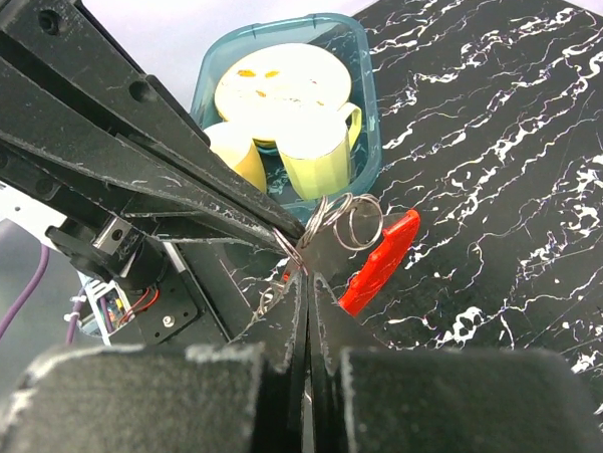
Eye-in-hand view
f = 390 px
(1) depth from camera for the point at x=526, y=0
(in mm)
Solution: Around 660 millimeters.
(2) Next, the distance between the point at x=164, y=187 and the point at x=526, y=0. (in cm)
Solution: I'd say 77.2 centimeters.
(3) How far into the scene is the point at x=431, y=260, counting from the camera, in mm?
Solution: That's 457 millimeters.
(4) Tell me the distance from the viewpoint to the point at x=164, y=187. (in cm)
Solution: 14.5 centimeters, roughly.
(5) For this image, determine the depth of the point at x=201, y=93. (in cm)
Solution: About 57.5 centimeters from the camera.
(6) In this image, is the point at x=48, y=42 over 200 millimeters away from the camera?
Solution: no
